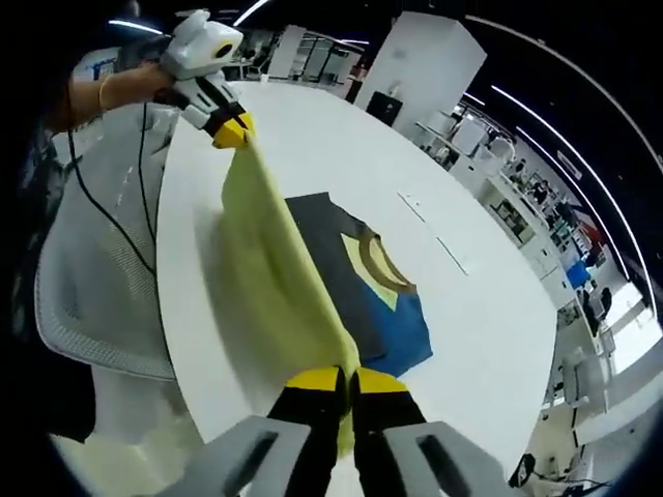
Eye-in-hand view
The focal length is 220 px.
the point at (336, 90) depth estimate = 432.5 cm
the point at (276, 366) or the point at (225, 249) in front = The point at (276, 366)
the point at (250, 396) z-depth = 18.7 cm
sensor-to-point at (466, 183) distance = 197.2 cm
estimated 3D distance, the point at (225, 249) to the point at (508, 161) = 486.5 cm
